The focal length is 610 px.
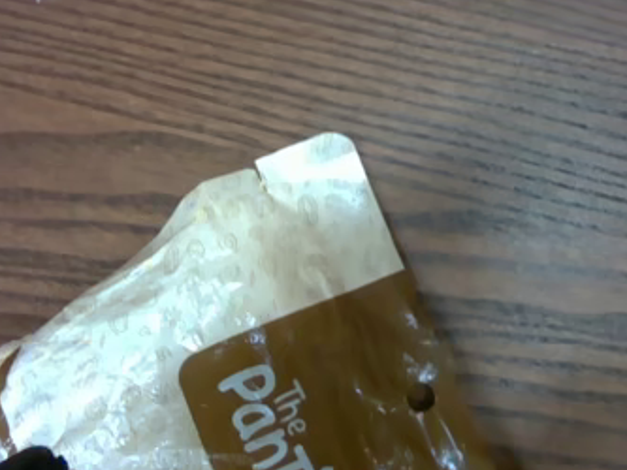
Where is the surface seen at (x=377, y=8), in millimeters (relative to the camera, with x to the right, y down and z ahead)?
(19, -67, 182)

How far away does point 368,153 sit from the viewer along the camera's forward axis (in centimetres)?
18.1

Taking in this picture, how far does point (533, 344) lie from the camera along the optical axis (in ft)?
0.552

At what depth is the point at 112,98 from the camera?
0.653ft

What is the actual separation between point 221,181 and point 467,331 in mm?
82

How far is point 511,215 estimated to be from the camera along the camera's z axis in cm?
17.1

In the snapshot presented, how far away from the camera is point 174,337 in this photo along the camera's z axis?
0.520 feet

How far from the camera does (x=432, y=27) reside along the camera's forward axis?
17.9 cm

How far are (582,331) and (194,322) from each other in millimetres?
107

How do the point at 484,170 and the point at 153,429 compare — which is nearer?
the point at 153,429

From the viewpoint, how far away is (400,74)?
0.180m

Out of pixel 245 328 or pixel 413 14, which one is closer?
pixel 245 328

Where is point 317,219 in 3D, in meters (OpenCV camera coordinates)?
(0.002, -0.004, 0.171)

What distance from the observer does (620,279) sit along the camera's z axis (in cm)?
16.4

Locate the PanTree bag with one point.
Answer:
[300,431]

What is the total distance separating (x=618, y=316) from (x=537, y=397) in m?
0.033

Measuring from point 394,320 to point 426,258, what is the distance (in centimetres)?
2.2
